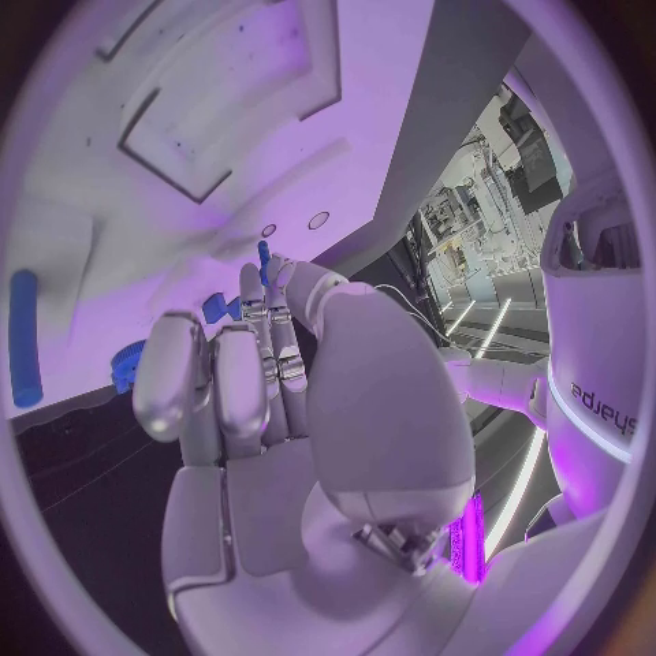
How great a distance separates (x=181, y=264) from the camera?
0.102 metres

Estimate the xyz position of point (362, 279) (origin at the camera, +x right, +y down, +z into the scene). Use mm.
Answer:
(156, -143, 671)

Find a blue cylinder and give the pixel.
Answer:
(22, 335)

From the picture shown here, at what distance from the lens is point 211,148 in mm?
44

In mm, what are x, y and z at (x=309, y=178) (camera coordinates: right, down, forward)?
(-8, -79, 108)

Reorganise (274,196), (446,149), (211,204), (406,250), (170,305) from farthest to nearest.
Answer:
(406,250)
(446,149)
(170,305)
(274,196)
(211,204)

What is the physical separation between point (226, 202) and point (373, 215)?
8.56 inches

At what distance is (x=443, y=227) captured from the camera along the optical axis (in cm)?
303.9

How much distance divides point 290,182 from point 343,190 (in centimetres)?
6.4

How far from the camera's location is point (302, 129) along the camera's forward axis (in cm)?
7.1

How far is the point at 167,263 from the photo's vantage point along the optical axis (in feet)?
0.302

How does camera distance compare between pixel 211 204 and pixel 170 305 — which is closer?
pixel 211 204

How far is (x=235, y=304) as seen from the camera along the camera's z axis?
0.656ft

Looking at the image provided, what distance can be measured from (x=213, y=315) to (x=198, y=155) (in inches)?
5.45

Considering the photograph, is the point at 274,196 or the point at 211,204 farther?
the point at 274,196

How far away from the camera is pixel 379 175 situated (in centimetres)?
15.4

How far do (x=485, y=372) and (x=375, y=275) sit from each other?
455 mm

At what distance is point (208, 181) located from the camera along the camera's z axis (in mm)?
54

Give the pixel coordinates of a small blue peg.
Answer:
[264,258]
